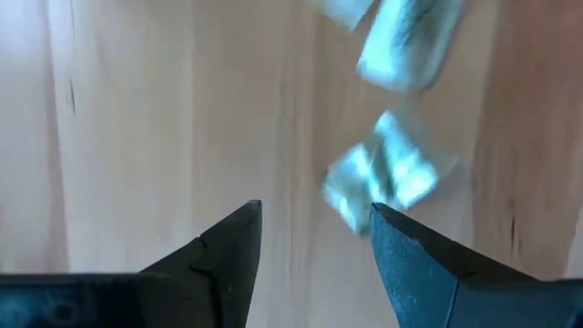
Relative to my fingers, the blurred sachet near x=387, y=173 is on my right.
On the wrist cam picture, the blurred sachet near x=387, y=173 is away from where the fingers aim, vertically, by 0.6cm up.
The approach-axis offset between the TCP and the blurred sachet near x=387, y=173 is 2.9cm.
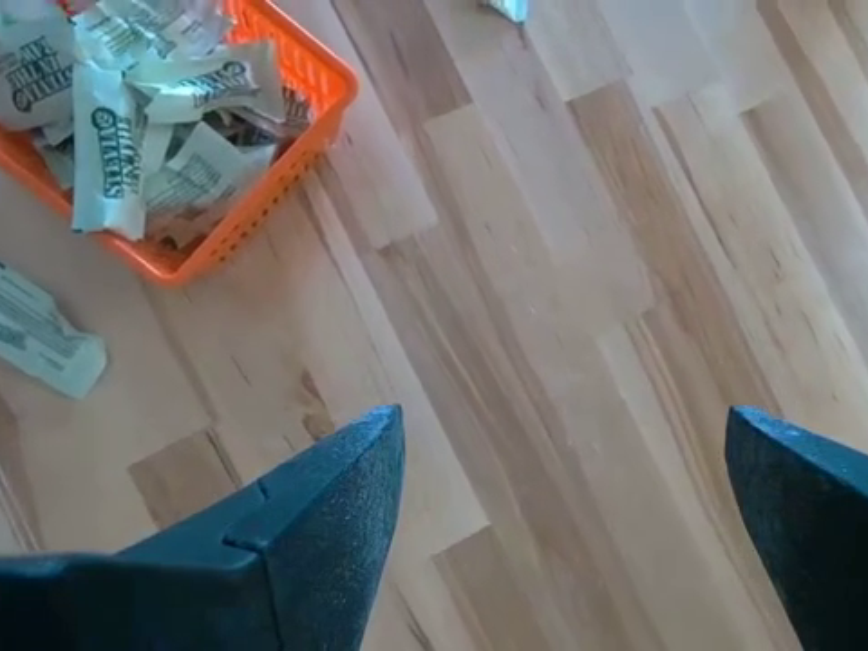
Relative to my fingers, the tray near x=248, y=196 is on my left.
On the wrist cam picture, the tray near x=248, y=196 is away from where the fingers aim, vertically, by 2.2cm up.
The approach-axis offset between the TCP and the tray near x=248, y=196 is 14.8cm.
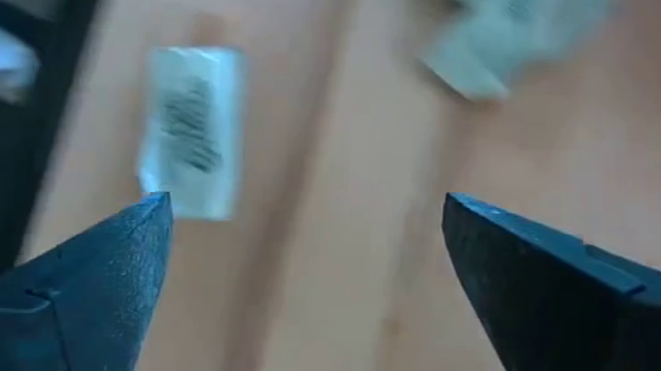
Relative to my fingers, the single sachet near x=190, y=126 is on my left.
On the wrist cam picture, the single sachet near x=190, y=126 is away from where the fingers aim, vertically, by 0.4cm up.
The approach-axis offset between the TCP and the single sachet near x=190, y=126 is 5.2cm.
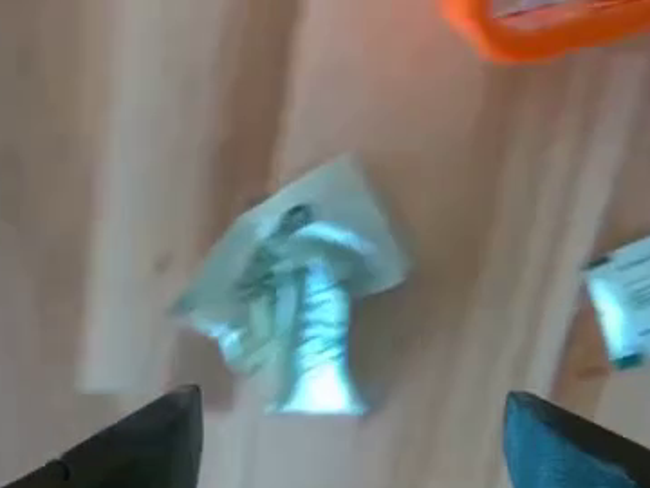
Relative to my fingers, the crumpled sachet near x=291, y=299 is on my left.
On the wrist cam picture, the crumpled sachet near x=291, y=299 is away from where the fingers aim, vertically, by 0.6cm up.
The approach-axis offset between the TCP and the crumpled sachet near x=291, y=299 is 5.5cm.
